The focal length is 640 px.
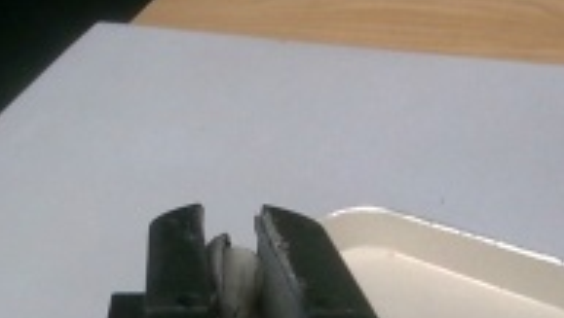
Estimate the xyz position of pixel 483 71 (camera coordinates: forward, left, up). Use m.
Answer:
(0.341, -0.096, 0.042)

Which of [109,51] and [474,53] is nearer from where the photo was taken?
[474,53]

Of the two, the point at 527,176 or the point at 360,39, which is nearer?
the point at 527,176

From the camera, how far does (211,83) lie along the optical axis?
1.348 ft

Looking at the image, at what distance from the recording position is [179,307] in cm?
7.5

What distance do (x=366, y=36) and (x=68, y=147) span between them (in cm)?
20.6

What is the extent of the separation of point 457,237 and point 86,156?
24.3cm

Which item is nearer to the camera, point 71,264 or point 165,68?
point 71,264

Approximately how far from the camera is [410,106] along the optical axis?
339 millimetres

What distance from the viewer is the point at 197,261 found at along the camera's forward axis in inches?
3.43

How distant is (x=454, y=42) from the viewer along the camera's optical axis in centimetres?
39.6

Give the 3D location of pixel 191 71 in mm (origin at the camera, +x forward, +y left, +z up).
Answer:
(429, 62, 58)

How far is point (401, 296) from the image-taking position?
256mm

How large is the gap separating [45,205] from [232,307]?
12.28 inches

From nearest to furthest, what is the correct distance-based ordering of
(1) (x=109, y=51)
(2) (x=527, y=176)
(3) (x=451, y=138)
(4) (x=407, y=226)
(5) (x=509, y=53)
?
(4) (x=407, y=226)
(2) (x=527, y=176)
(3) (x=451, y=138)
(5) (x=509, y=53)
(1) (x=109, y=51)

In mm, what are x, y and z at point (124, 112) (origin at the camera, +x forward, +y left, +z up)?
(421, 106, 31)

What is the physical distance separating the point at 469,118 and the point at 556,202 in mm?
64

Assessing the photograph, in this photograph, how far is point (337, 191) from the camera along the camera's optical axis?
0.311m

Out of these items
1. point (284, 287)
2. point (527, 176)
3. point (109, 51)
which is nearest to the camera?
point (284, 287)

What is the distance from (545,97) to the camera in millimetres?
315

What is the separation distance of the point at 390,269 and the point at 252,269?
17.7 cm

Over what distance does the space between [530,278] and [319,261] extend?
171mm

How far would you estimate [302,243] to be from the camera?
0.095 metres
